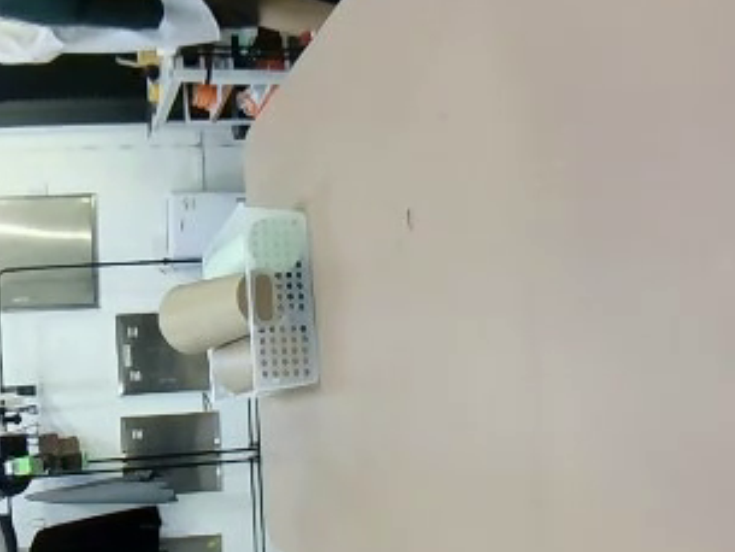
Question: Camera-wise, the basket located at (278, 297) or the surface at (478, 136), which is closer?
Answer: the surface at (478, 136)

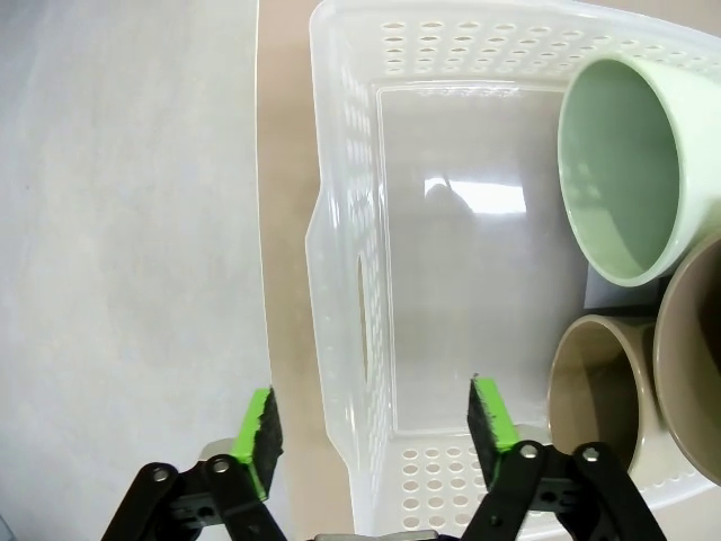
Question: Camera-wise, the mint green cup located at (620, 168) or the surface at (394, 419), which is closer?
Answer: the mint green cup located at (620, 168)

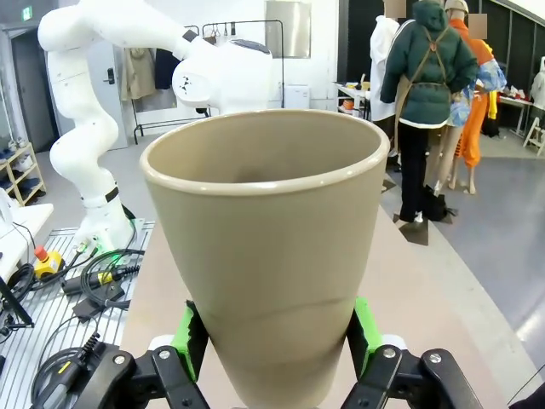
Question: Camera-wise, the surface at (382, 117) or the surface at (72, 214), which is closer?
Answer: the surface at (382, 117)

